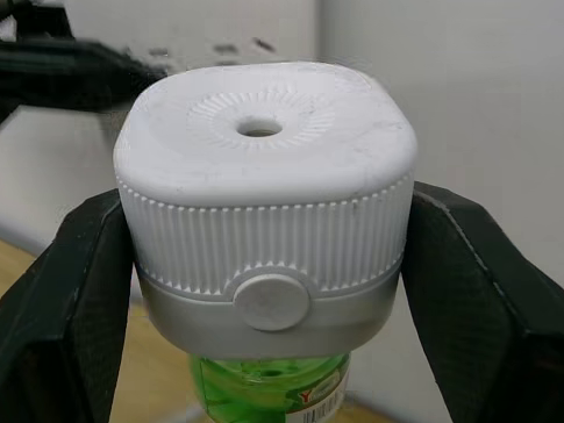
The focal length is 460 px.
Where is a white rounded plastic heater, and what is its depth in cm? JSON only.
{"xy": [263, 190], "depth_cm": 7.0}
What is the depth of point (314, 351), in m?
0.08
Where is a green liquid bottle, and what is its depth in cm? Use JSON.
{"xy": [272, 384], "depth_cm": 9.4}
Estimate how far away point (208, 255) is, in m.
0.07
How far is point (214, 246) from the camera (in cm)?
7.3
